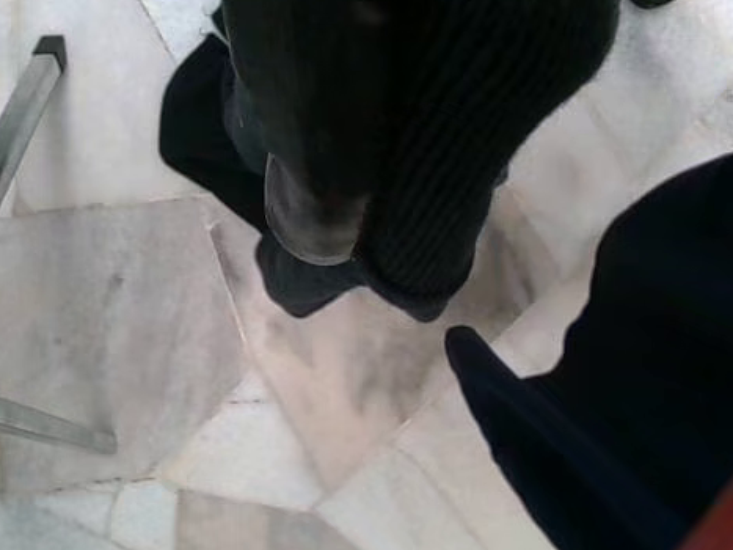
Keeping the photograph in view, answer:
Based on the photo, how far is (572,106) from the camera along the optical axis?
0.614 m

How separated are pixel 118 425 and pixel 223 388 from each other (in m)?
0.121

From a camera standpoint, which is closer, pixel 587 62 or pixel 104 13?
pixel 587 62

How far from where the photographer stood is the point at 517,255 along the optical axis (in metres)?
0.636

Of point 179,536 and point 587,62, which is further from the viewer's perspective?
point 179,536

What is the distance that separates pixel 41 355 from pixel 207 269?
0.653 feet

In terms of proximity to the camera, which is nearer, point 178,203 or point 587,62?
point 587,62

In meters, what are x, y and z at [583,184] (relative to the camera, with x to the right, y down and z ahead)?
(0.216, -0.090, 0.626)

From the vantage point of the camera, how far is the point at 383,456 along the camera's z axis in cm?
68.0

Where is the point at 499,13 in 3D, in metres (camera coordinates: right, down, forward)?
(0.014, -0.027, 0.065)

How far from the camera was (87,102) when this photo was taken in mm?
593

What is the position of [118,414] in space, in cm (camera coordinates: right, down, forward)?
(-26.5, 14.8, 65.7)

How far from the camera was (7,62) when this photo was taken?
581mm

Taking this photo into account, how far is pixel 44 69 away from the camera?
1.805ft

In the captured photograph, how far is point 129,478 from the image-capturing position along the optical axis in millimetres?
669

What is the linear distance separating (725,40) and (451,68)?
67.5cm

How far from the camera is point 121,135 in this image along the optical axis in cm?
60.3

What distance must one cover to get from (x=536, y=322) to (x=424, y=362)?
12.3 centimetres

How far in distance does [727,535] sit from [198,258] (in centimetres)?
57.1

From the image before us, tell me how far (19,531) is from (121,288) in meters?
0.304

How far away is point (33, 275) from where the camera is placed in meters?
0.628
